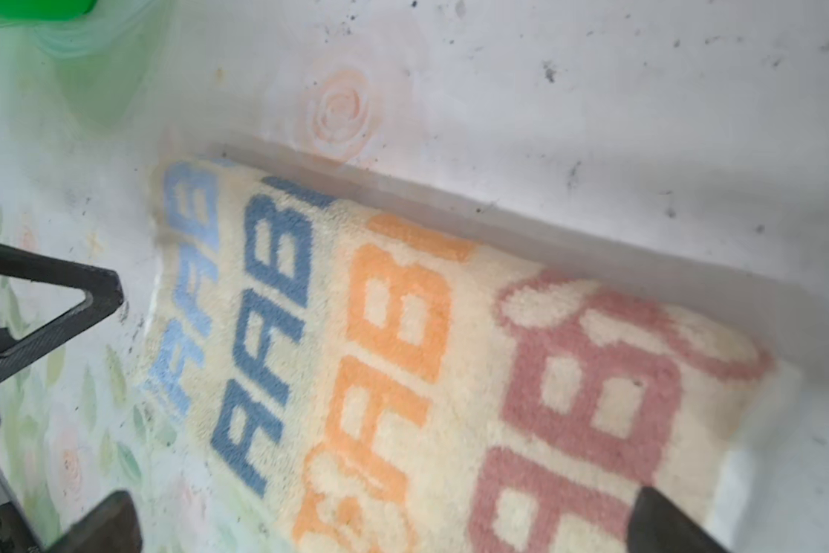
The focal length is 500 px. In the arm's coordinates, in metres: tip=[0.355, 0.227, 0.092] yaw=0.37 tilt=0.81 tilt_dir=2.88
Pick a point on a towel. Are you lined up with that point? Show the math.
Towel: at (443, 403)
Spot straight below the gripper: (518, 416)
Error right in the picture ~ -0.025 m
Error up in the picture ~ -0.002 m
Picture right, in the arm's axes = (cos(yaw), sin(yaw)) = (cos(0.37), sin(0.37)) = (0.932, 0.362)
Picture up, in the arm's axes = (-sin(yaw), cos(yaw)) = (-0.362, 0.932)
Move = error right * picture right + error up * picture up = -0.025 * (0.932, 0.362) + (-0.002) * (-0.362, 0.932) = (-0.023, -0.011) m
Target = tip + move = (0.355, 0.227) + (-0.023, -0.011) = (0.332, 0.216) m
Distance to move = sqrt((-0.023)**2 + (-0.011)**2) = 0.025 m
Lined up (within 0.02 m)? 0.025 >= 0.02, so no
